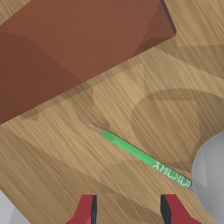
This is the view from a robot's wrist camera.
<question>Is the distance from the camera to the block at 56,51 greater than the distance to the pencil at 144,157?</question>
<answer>No.</answer>
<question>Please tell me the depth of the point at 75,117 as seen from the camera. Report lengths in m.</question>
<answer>I'd say 0.199 meters.</answer>
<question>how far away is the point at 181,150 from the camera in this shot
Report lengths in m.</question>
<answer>Estimated at 0.183 meters.</answer>
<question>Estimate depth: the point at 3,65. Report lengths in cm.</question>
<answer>14.5 centimeters.</answer>
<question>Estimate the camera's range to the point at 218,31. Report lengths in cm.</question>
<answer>About 14.3 centimeters from the camera.</answer>
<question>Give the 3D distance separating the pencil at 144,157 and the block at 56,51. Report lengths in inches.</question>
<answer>Estimated: 4.4 inches.</answer>
